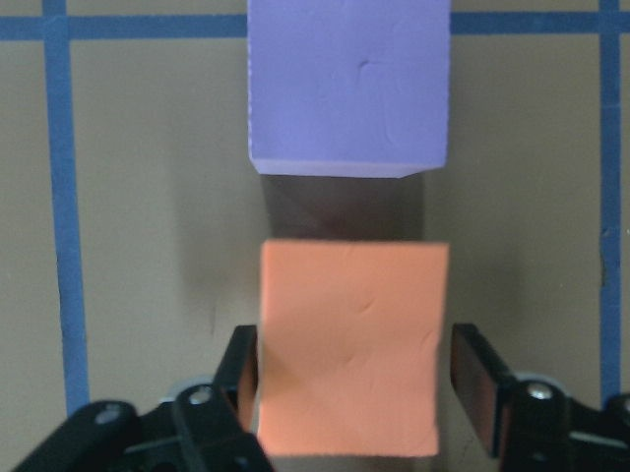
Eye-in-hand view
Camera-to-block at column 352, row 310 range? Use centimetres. roughly 14.4 centimeters
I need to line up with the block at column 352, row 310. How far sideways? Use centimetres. 0.2 centimeters left
